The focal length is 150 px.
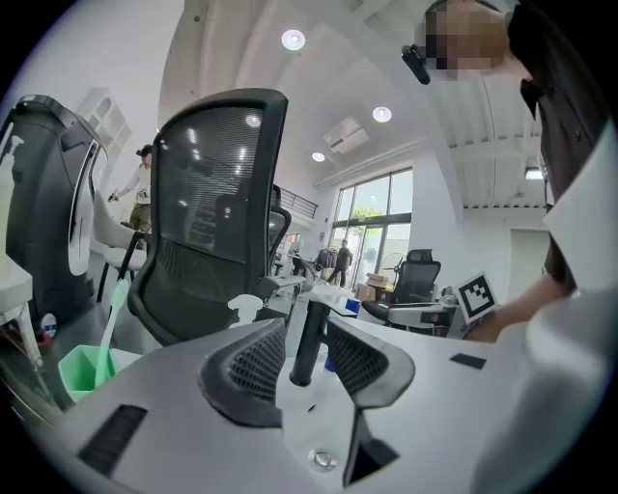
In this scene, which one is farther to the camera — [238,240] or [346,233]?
[346,233]

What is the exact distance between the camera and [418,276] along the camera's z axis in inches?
51.51

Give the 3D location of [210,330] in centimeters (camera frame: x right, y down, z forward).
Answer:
(-19.3, 17.1, 24.6)

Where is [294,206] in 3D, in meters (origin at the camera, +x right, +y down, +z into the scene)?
(-0.493, -1.817, 6.371)

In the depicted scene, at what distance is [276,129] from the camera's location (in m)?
0.193

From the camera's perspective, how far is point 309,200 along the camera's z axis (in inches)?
264.78

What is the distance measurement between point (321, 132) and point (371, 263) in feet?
16.244

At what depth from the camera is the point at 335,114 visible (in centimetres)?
365.0

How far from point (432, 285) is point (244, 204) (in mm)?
1655

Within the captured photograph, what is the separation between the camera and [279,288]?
0.267 meters

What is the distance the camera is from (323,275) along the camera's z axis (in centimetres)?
599.0

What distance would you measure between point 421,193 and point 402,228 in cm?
111.7

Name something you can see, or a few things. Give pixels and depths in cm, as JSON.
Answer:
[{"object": "faucet", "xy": [306, 338], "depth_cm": 23.2}]

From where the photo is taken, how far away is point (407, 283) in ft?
4.582

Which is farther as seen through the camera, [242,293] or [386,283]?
[386,283]

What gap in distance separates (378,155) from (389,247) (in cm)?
308.1

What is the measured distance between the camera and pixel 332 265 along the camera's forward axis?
548.5 centimetres
